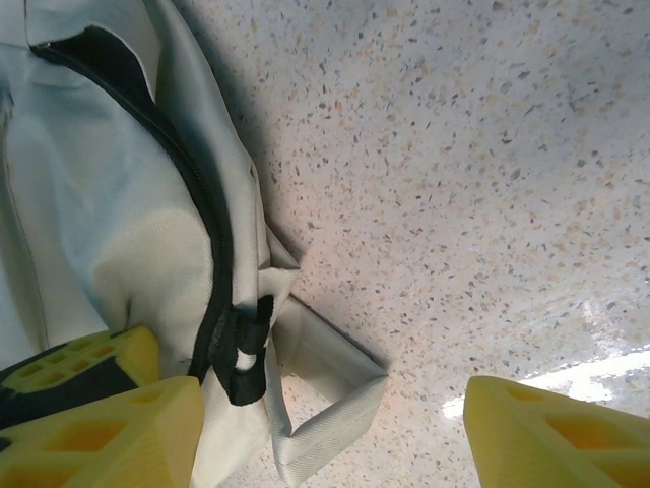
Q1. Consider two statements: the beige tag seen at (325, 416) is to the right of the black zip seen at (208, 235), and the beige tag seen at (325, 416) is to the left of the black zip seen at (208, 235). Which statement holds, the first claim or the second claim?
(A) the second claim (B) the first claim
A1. B

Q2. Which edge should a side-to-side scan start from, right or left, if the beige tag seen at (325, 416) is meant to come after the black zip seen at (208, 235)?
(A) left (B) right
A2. A

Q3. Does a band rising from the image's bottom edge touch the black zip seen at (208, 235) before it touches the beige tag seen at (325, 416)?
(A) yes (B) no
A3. B

